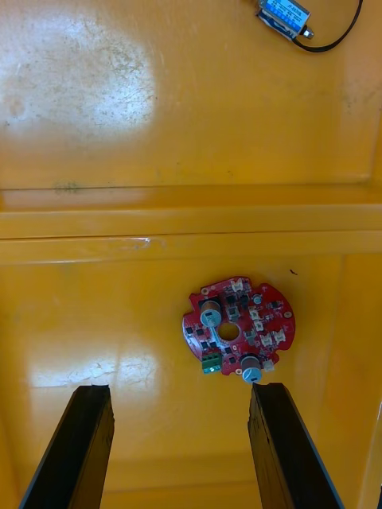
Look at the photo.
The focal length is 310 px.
Can you estimate how wide the circuit board actually is?
a) 23 cm
b) 15 cm
c) 9 cm
Answer:
c
Depth estimate for the circuit board, please.
a) 26 cm
b) 17 cm
c) 11 cm
d) 40 cm
Answer:
a
